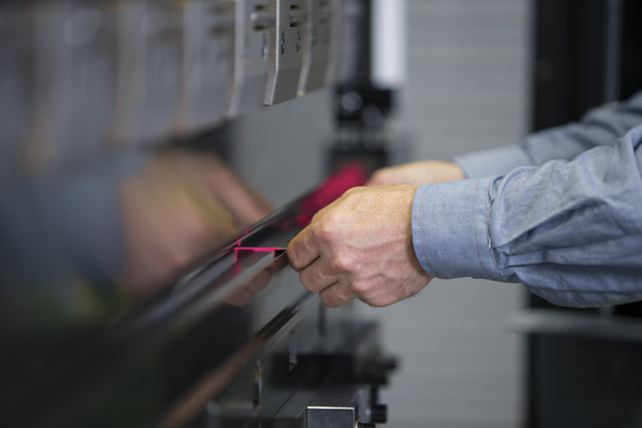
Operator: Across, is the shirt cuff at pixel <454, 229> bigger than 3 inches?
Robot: nope
